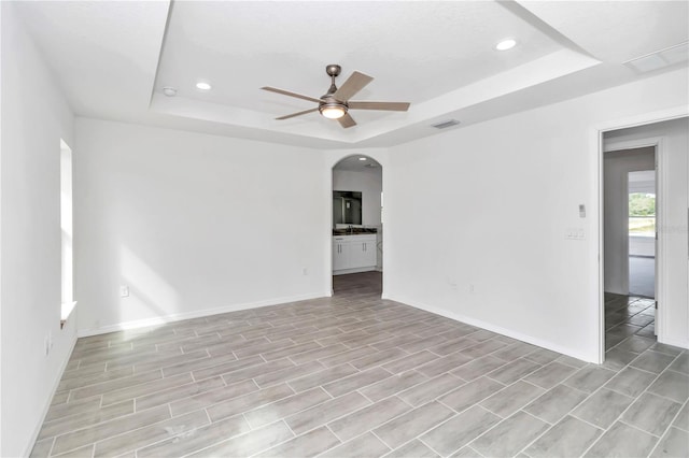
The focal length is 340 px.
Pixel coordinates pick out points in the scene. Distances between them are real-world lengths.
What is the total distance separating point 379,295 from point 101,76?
4.71 meters

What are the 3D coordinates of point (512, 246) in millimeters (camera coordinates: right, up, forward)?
(1900, -200, 3867)

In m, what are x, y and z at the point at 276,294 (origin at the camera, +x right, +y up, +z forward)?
(-1.06, -1.01, 5.32)

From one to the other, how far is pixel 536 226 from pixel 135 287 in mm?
4725

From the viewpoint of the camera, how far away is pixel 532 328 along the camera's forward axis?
3.68 metres

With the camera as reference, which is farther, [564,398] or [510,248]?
[510,248]

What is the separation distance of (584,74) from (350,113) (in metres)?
2.49

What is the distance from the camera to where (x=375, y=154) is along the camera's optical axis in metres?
5.57

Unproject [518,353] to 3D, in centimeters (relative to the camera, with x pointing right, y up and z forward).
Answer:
(173, -124, 341)

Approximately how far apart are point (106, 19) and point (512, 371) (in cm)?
389

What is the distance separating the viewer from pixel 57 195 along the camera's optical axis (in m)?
2.91

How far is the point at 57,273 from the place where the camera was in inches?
116

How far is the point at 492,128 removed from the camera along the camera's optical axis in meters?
4.02

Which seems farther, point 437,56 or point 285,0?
point 437,56

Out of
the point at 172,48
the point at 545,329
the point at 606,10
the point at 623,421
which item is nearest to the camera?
the point at 606,10

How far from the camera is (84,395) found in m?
2.63

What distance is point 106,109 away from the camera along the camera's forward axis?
358cm

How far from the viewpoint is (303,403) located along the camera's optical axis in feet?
8.21

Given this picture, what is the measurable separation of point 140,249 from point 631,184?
14.4 m

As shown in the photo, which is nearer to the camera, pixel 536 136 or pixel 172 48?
pixel 172 48

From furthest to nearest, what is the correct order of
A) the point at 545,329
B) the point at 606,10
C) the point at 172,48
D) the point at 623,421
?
the point at 545,329 → the point at 172,48 → the point at 623,421 → the point at 606,10

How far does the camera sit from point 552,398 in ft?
8.38

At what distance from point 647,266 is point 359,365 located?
959 centimetres
